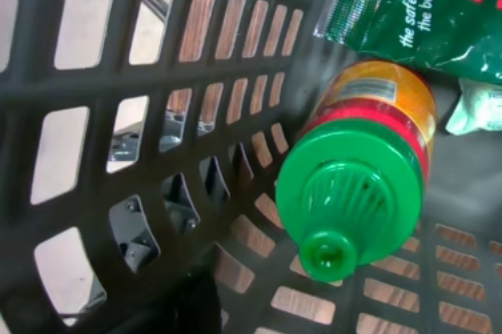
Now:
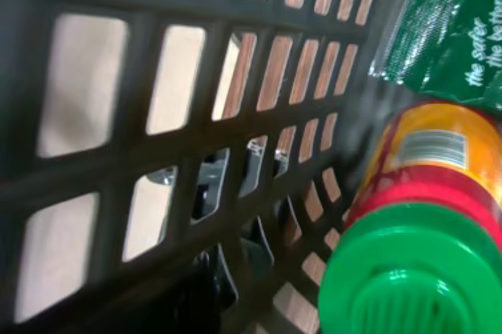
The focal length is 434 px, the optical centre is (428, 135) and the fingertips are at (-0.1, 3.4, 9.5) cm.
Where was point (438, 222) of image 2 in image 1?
[370, 130]
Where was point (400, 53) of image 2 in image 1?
[341, 17]
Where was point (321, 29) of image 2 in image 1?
out of view
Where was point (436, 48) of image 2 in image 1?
[373, 13]
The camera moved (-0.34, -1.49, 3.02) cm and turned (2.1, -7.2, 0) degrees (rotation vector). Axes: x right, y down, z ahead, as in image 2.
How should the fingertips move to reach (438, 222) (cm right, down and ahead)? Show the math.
In image 1: (370, 130)
Lens distortion: small
Without the rotation = (370, 130) rotated by (-2.1, 7.2, 0) degrees = (425, 146)
Shift in y = 146 − 222 = -76 px
Pixels from centre = 146 − 135 = 11 px
Depth = (focal length × move down − pixels from centre × move ahead) / shift = (434 × (-1.49) − 11 × 3.02) / (-76) = (-646.66 − 33.22) / (-76) = -679.88 / (-76) = 8.9 cm
Right of the camera = (x − centre x) × depth / focal length = (438 − 428) × 8.9 / 434 = 0.2 cm
Down from the camera = (y − centre y) × depth / focal length = (222 − 135) × 8.9 / 434 = 1.8 cm
From the fingertips = (right, down, depth) − fingertips = (0.2, 1.8, 8.9) − (-0.1, 3.4, 9.5) = (0.3, -1.6, -0.6) cm
Is that point where the fingertips would close? maybe
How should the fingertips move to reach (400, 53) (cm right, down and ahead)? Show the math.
In image 1: (341, 17)
Lens distortion: small
Without the rotation = (341, 17) rotated by (-2.1, 7.2, 0) degrees = (397, 36)
Shift in y = 36 − 53 = -17 px
Pixels from centre = 36 − 135 = -99 px
Depth = (focal length × move down − pixels from centre × move ahead) / shift = (434 × (-1.49) − (-99) × 3.02) / (-17) = (-646.66 − (-298.98)) / (-17) = -347.68 / (-17) = 20.5 cm
Right of the camera = (x − centre x) × depth / focal length = (400 − 428) × 20.5 / 434 = -1.3 cm
Down from the camera = (y − centre y) × depth / focal length = (53 − 135) × 20.5 / 434 = -3.9 cm
From the fingertips = (right, down, depth) − fingertips = (-1.3, -3.9, 20.5) − (-0.1, 3.4, 9.5) = (-1.2, -7.3, 11.0) cm
Is that point where the fingertips would close? no
